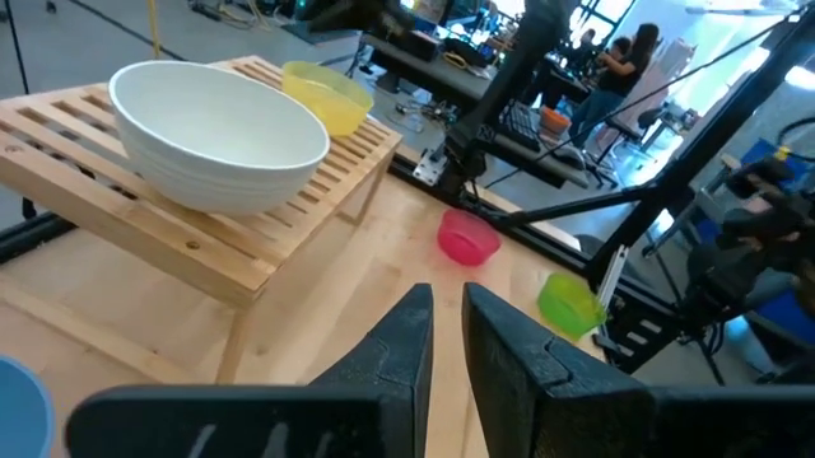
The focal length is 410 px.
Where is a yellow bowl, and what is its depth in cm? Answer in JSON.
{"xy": [344, 110], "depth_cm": 50.1}
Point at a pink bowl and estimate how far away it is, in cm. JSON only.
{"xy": [467, 237], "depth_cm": 74.7}
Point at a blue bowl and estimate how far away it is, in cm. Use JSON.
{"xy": [27, 411], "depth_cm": 26.8}
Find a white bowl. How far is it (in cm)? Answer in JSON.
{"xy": [224, 141], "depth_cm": 35.6}
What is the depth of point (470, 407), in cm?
49.4
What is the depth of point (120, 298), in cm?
41.2
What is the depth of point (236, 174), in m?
0.26
